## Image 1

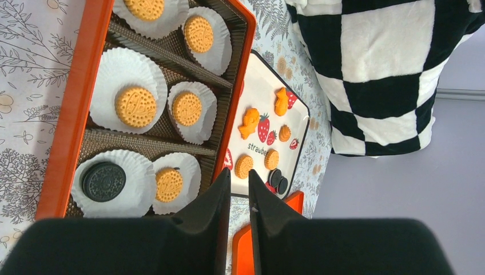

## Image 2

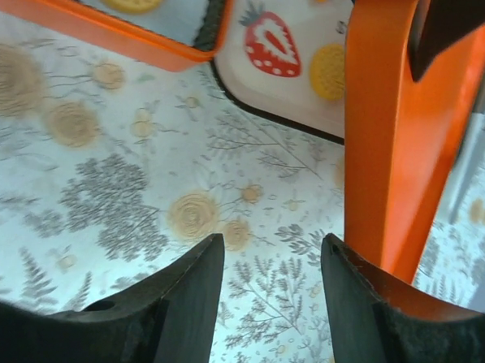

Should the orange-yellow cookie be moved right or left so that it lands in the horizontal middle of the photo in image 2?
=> left
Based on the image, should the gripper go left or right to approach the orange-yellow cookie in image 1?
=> left
